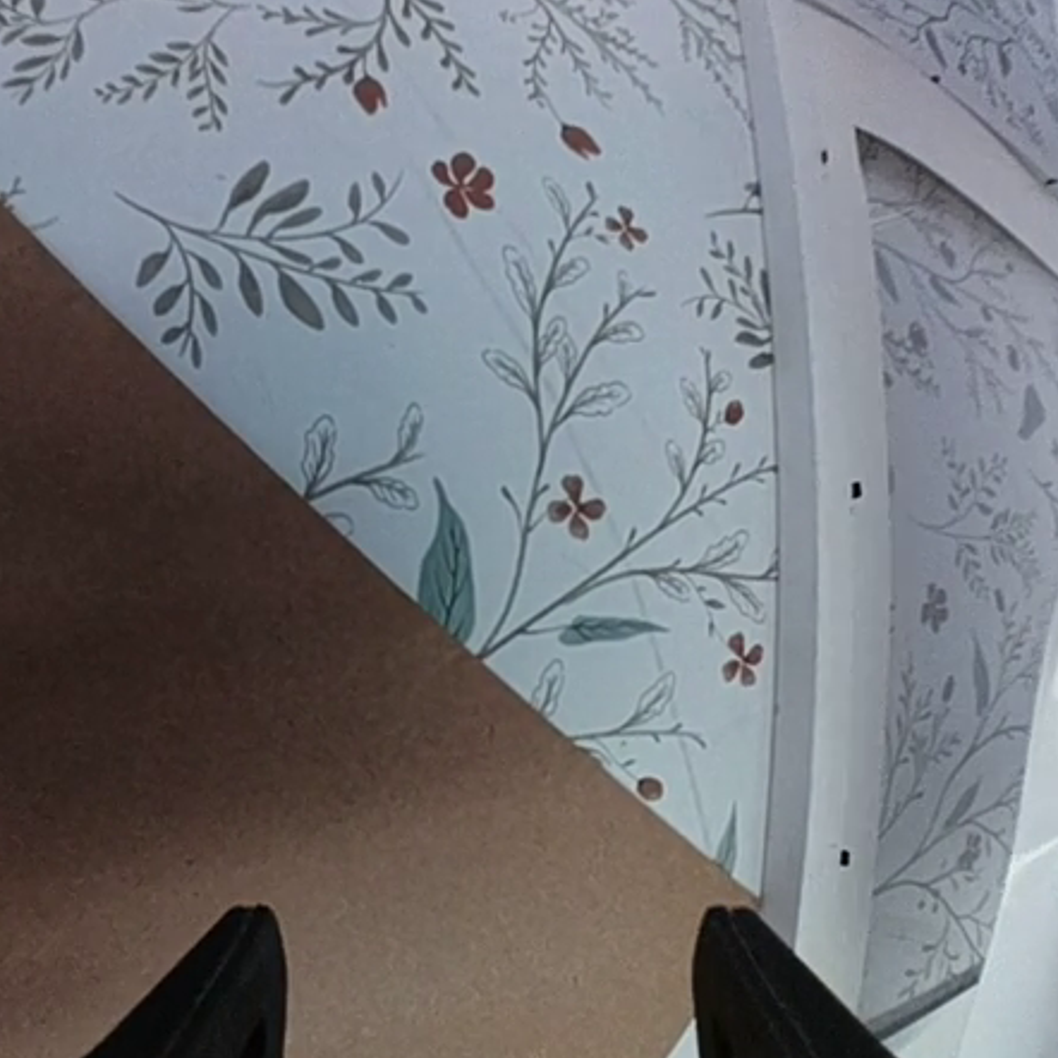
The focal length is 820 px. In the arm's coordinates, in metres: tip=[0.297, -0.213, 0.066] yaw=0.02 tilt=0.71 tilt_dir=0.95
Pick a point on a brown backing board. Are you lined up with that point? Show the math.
Brown backing board: at (73, 692)
Going straight down, the gripper lands at: (341, 834)
Offset right in the picture: about -0.050 m
Offset up in the picture: about 0.028 m
Picture right, in the arm's axes = (cos(yaw), sin(yaw)) = (cos(0.02), sin(0.02)) = (1.000, 0.020)
Picture up, in the arm's axes = (-sin(yaw), cos(yaw)) = (-0.020, 1.000)
Move = offset right * picture right + offset up * picture up = -0.050 * (1.000, 0.020) + 0.028 * (-0.020, 1.000) = (-0.051, 0.027) m
Target = tip + move = (0.297, -0.213) + (-0.051, 0.027) = (0.246, -0.186) m
Length of the move = sqrt((-0.051)^2 + 0.027^2) = 0.058 m
Lined up (within 0.02 m)? 0.058 >= 0.02, so no
